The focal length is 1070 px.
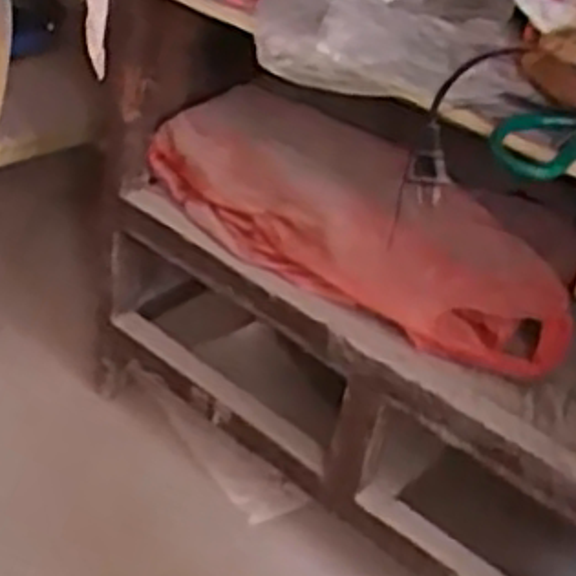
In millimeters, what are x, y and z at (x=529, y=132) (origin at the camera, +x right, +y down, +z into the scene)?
(158, -103, 724)

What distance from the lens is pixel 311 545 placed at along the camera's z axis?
1.043m

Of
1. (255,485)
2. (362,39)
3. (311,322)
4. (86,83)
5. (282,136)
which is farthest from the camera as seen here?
(86,83)

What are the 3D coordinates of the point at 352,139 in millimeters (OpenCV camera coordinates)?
(57, -133, 964)

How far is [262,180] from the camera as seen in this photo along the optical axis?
3.079 feet

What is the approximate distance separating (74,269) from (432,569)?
59.3 centimetres

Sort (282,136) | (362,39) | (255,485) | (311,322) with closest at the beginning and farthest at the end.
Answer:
(362,39) → (311,322) → (282,136) → (255,485)

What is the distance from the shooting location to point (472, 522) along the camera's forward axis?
3.535 ft

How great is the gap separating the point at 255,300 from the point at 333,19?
0.272 m

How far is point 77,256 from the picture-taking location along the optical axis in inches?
51.57

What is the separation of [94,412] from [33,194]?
44.1 centimetres

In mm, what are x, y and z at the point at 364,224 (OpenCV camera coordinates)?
(64, -54, 910)

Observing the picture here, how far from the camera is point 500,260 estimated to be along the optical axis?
0.878 m

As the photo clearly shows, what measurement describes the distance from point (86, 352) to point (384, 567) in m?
0.393

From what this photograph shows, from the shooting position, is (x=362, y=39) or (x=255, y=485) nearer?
(x=362, y=39)

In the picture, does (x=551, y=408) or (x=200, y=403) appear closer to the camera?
(x=551, y=408)

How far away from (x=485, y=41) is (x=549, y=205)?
0.187m

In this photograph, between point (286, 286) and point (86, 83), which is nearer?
point (286, 286)

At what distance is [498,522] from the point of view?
42.53 inches

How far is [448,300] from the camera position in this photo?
0.866m

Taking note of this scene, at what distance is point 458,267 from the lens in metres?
0.866

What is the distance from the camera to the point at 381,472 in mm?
960

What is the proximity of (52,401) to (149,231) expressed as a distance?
0.282m
